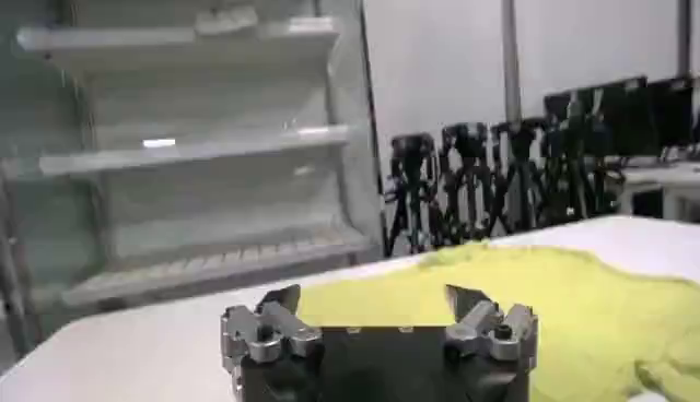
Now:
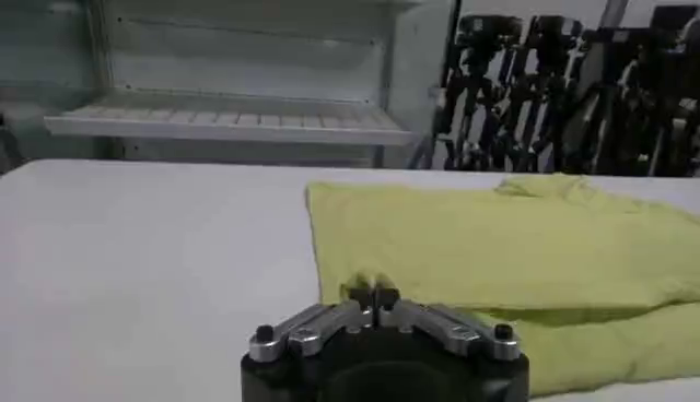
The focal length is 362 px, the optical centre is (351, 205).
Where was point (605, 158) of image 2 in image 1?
[541, 219]
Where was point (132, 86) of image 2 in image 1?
[132, 251]
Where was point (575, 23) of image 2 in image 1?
[479, 124]
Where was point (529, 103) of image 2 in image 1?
[464, 190]
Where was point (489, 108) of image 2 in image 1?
[428, 202]
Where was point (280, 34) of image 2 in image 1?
[250, 183]
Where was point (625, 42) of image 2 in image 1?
[518, 131]
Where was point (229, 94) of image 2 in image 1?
[214, 239]
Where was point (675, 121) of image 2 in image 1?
[588, 176]
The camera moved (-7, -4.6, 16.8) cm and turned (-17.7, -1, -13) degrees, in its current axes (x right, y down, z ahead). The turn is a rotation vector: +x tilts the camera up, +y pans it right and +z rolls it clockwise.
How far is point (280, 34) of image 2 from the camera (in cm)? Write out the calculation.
In image 1: (250, 183)
Lens distortion: small
Without the rotation = (250, 183) rotated by (17.7, 1, 13) degrees = (270, 42)
Parallax in x = 270 - 280 = -10 px
Pixels from centre = 270 - 351 = -81 px
Depth = (focal length * move right - pixels from centre * move ahead) / parallax = (362 * (-7) - (-81) * 16.8) / (-10) = (-2534 - (-1360.8)) / (-10) = -1173.2 / (-10) = 117.3 cm
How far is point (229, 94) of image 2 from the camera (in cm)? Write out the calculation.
In image 1: (214, 239)
Lens distortion: small
Without the rotation = (214, 239) rotated by (17.7, 1, 13) degrees = (226, 95)
Parallax in x = 226 - 229 = -3 px, too small to triangulate
Depth by eye ≈ 121.6 cm
